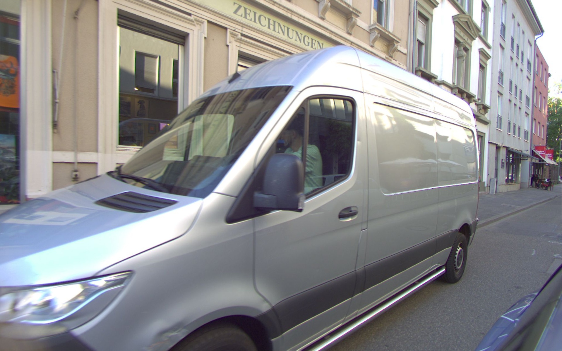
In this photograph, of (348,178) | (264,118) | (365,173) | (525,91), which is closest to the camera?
(264,118)

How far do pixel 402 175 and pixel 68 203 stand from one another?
2624mm

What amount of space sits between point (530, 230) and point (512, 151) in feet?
59.1

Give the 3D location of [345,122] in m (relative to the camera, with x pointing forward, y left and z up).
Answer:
(2.46, -0.58, 0.41)

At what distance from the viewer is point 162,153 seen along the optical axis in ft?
9.96

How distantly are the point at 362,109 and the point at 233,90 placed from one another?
1036 millimetres

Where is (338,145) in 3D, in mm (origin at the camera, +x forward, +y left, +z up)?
(2256, -475, 200)

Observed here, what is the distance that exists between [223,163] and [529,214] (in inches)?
537

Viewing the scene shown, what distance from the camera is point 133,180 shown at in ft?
6.49

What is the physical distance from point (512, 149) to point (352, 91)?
26.1m

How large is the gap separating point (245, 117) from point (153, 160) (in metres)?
1.59

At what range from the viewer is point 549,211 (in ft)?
38.3

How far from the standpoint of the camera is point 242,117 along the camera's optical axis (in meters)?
1.71

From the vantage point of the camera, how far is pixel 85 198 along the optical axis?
1.65 metres

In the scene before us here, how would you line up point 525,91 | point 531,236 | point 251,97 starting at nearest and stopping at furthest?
1. point 251,97
2. point 531,236
3. point 525,91

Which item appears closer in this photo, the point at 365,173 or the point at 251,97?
the point at 251,97

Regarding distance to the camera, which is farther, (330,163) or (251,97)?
(330,163)

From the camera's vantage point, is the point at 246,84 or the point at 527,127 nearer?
the point at 246,84

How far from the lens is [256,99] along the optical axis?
1837mm

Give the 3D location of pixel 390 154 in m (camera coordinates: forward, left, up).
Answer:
(2.64, -1.02, 0.16)

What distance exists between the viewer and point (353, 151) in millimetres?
2327

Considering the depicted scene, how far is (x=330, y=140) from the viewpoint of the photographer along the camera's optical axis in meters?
2.32

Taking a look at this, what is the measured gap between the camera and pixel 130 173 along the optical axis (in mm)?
2078
